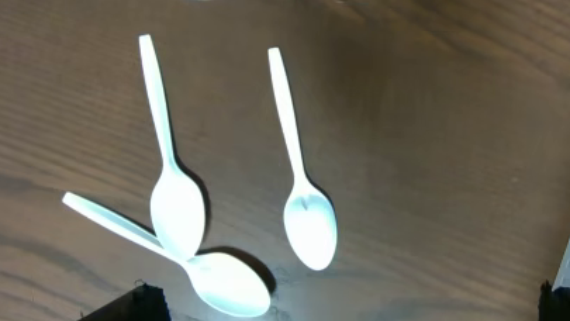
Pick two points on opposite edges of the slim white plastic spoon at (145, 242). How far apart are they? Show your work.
Physical span ≈ 16.6 cm
Opposite edges: (64, 202), (269, 305)
Apparent span = √((269 - 64)² + (305 - 202)²) = 229 px
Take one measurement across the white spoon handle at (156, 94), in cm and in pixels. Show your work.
Physical span ≈ 9.9 cm
Opposite edges: (144, 35), (170, 163)
Apparent span = √((170 - 144)² + (163 - 35)²) = 131 px
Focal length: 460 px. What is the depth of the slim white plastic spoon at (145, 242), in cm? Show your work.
Distance from the camera = focal length · physical span / apparent span = 460 · 16.6 / 229 = 33.3 cm
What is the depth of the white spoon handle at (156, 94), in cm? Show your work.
Distance from the camera = focal length · physical span / apparent span = 460 · 9.9 / 131 = 34.8 cm
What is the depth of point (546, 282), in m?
0.353
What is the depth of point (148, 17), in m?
0.344
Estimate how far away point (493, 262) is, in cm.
35.1
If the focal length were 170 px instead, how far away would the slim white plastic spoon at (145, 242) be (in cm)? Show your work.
Distance from the camera = focal length · physical span / apparent span = 170 · 16.6 / 229 = 12.3 cm
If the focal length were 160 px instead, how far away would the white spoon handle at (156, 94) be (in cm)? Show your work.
Distance from the camera = focal length · physical span / apparent span = 160 · 9.9 / 131 = 12.1 cm
